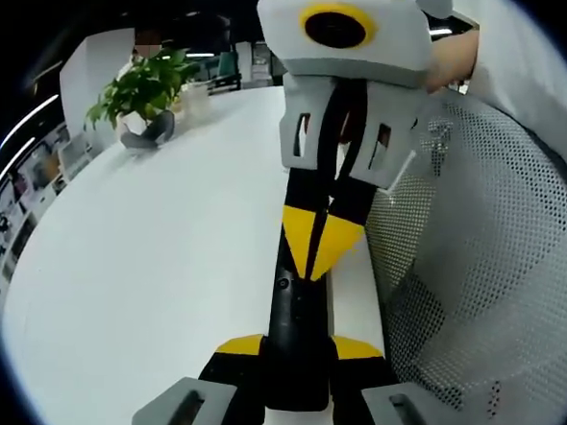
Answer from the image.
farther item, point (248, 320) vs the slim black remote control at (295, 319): Point (248, 320)
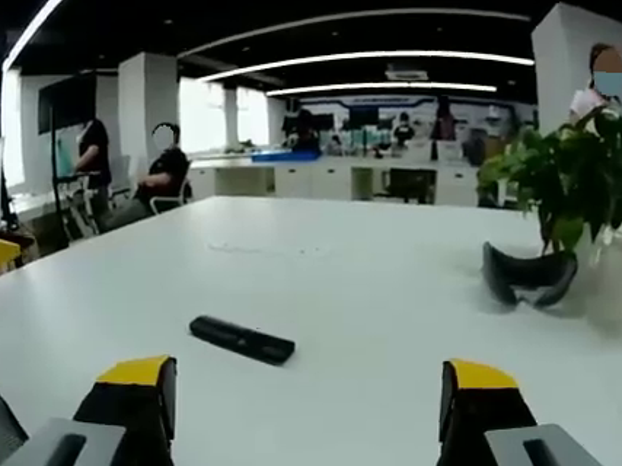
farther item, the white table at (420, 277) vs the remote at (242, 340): The white table
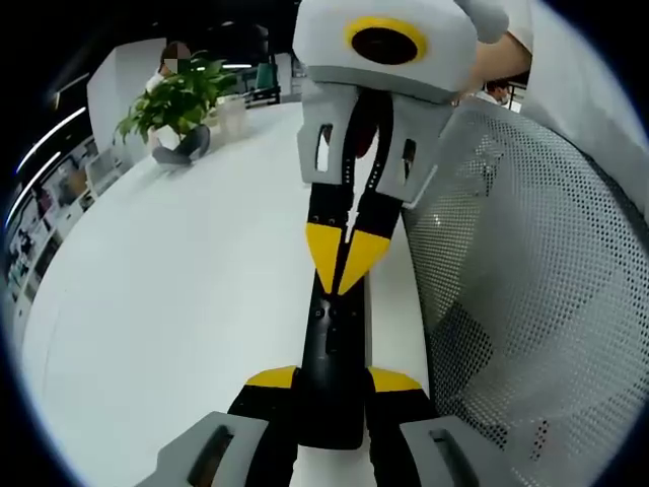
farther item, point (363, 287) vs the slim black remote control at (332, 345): Point (363, 287)
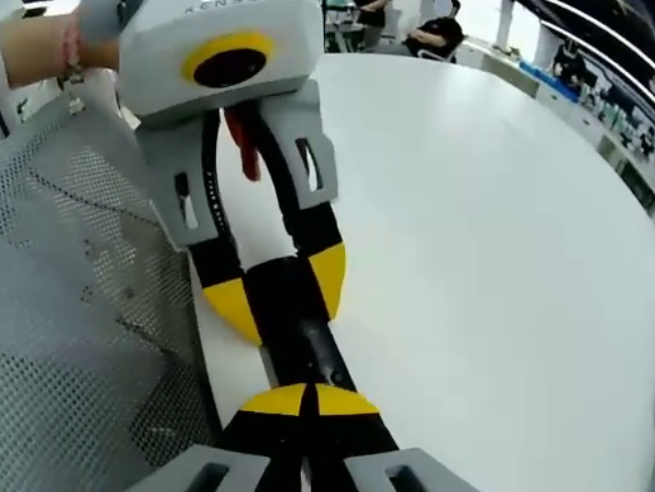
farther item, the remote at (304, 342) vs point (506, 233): Point (506, 233)
